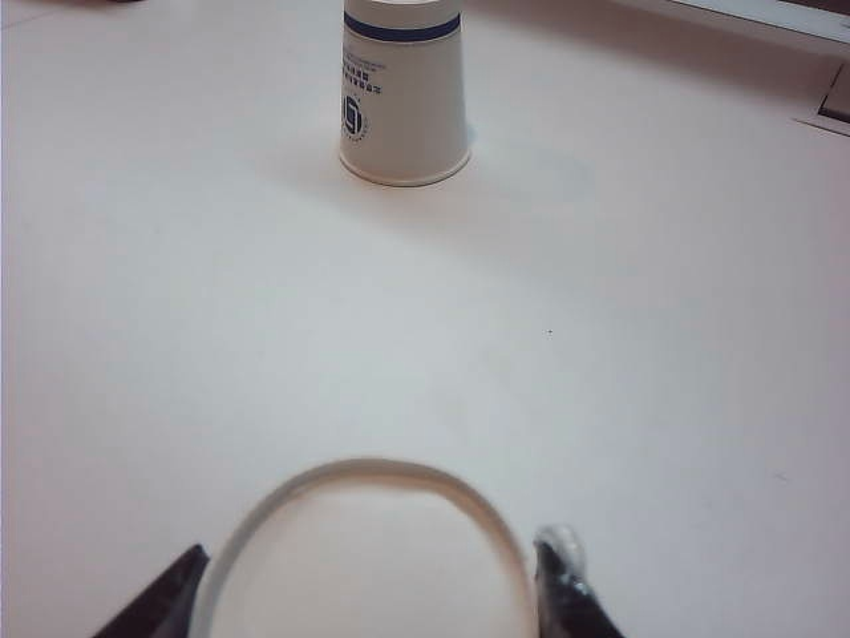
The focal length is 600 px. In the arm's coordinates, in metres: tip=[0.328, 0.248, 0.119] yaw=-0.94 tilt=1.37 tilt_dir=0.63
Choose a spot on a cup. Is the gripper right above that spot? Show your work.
Cup: at (403, 63)
Going straight down, the gripper lands at: (376, 553)
Gap right in the picture ≈ -0.010 m (measured parallel to the ground, though from here the point appears right of the landing spot)
Gap up in the picture ≈ 0.241 m
Picture right, in the arm's axes = (cos(yaw), sin(yaw)) = (cos(-0.94), sin(-0.94)) = (0.590, -0.808)
Picture up, in the arm's axes = (-sin(yaw), cos(yaw)) = (0.808, 0.590)
Move = gap right × picture right + gap up × picture up = -0.010 × (0.590, -0.808) + 0.241 × (0.808, 0.590) = (0.189, 0.150) m
Goal = tip + move = (0.328, 0.248) + (0.189, 0.150) = (0.517, 0.398) m
Distance to move = √(0.189² + 0.150²) = 0.241 m
Lined up (within 0.02 m)? 0.241 ≥ 0.02, so no
